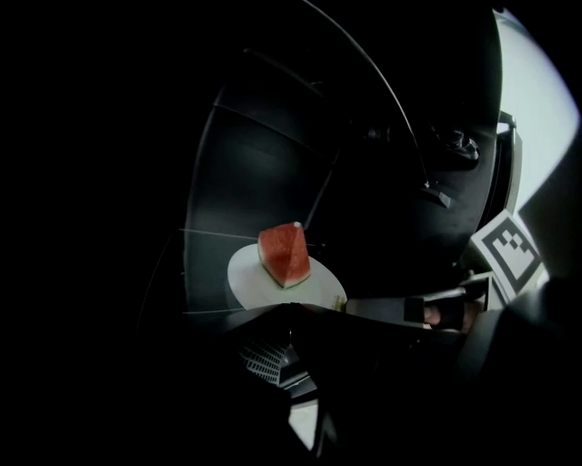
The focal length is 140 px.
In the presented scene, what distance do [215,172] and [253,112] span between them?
0.13 meters

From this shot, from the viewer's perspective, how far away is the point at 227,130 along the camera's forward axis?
18.8 centimetres

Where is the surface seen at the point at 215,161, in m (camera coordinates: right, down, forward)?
(-0.129, -0.126, 0.203)

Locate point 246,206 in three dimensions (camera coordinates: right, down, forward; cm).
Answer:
(-8.9, -5.7, 26.8)

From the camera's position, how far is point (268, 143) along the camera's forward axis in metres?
0.23

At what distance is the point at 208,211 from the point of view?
0.23m

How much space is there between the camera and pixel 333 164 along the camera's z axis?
0.31 m

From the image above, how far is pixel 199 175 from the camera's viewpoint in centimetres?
19.9

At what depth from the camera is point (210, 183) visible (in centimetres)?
21.4

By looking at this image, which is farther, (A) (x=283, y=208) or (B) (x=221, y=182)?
(A) (x=283, y=208)

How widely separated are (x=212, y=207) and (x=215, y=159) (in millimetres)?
87

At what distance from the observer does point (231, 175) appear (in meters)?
0.23

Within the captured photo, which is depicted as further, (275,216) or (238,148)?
(275,216)

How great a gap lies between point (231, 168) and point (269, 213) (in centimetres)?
12.2

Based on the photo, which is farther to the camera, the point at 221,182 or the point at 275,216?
the point at 275,216

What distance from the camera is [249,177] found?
0.25 m

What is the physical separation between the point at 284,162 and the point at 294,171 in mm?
31
